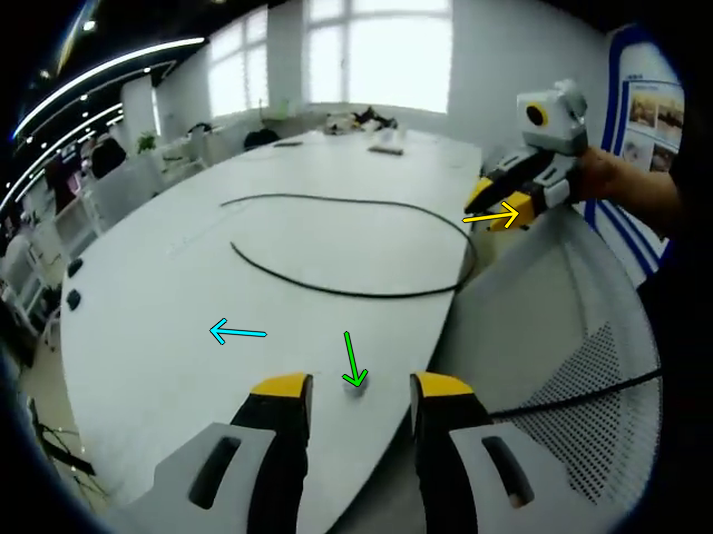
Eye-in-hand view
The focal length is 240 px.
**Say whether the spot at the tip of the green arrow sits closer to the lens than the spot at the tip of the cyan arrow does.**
yes

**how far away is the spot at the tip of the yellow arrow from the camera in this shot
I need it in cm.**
roughly 17.8 cm

